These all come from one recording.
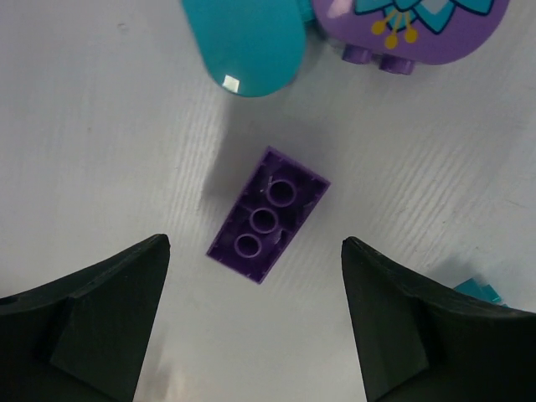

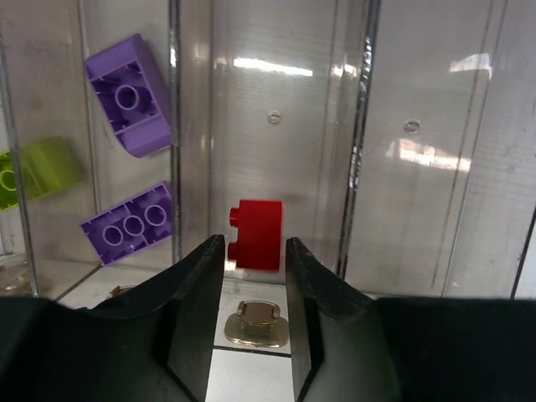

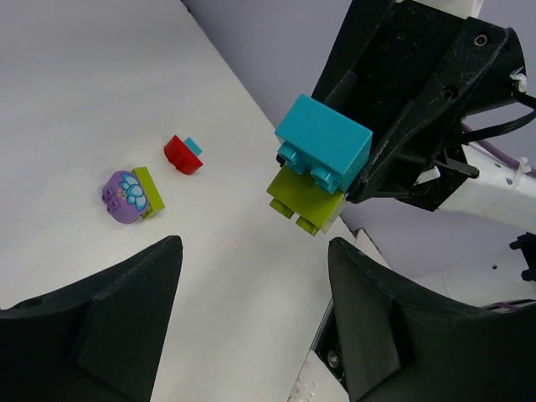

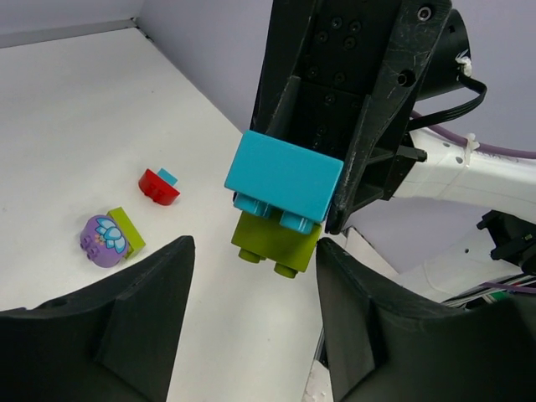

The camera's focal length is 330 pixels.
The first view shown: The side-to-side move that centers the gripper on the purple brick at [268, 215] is 7 mm right.
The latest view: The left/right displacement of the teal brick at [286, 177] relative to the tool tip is 12 mm right.
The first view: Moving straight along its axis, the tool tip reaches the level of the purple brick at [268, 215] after 11 mm.
